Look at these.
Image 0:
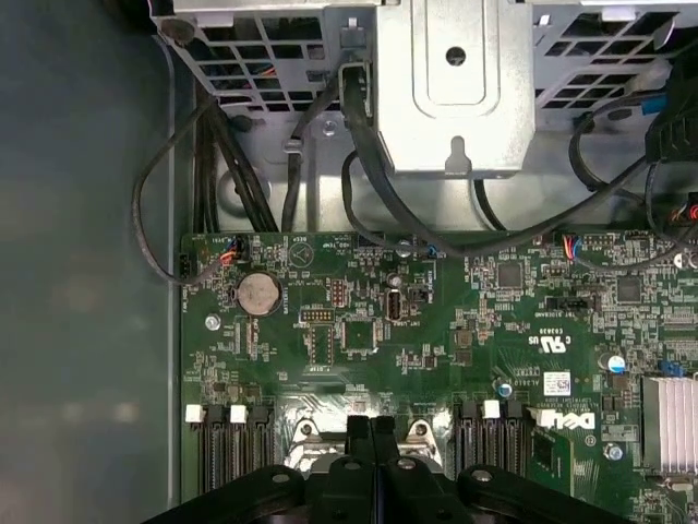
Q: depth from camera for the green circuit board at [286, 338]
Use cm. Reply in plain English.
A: By my estimate, the green circuit board at [286, 338] is 21.3 cm from the camera.
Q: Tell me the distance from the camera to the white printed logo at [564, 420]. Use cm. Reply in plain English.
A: In camera coordinates, the white printed logo at [564, 420] has a depth of 20.9 cm.
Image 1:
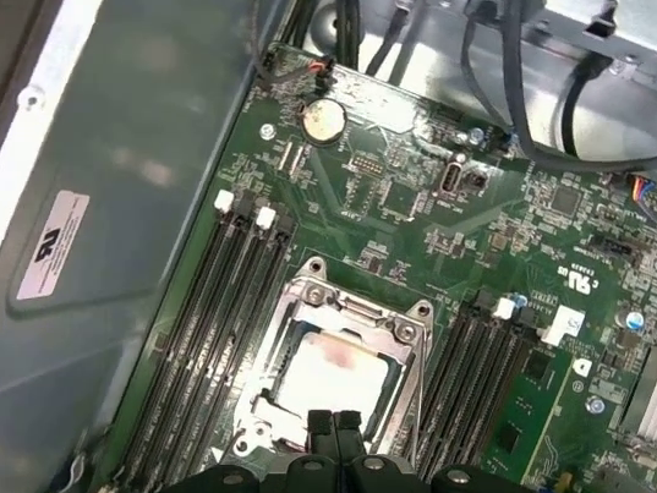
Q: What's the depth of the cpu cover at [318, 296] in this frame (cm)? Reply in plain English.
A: Looking through the camera, the cpu cover at [318, 296] is about 22.8 cm away.
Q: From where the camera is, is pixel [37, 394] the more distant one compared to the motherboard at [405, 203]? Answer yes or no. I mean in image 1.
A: no
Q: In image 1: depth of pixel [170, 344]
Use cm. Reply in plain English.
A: Pixel [170, 344] has a depth from the camera of 22.9 cm.
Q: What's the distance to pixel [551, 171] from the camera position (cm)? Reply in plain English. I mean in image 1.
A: The camera is separated from pixel [551, 171] by 23.9 cm.
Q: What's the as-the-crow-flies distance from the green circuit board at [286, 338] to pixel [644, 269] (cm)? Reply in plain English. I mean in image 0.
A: From the green circuit board at [286, 338] to pixel [644, 269] it is 17.9 cm.
